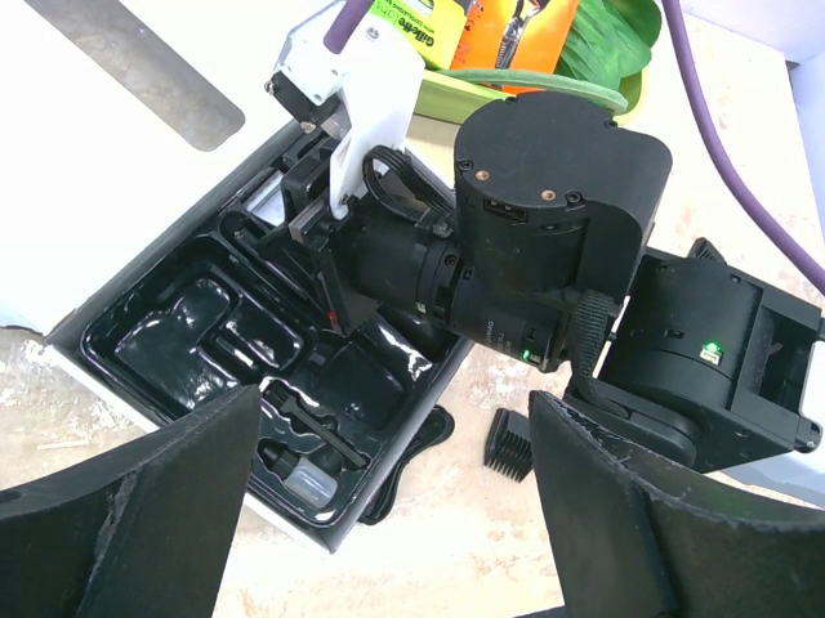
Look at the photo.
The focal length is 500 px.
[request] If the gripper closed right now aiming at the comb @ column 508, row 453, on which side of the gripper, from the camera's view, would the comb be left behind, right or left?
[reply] Right
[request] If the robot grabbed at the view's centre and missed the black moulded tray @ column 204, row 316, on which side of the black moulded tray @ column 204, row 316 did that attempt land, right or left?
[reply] Right
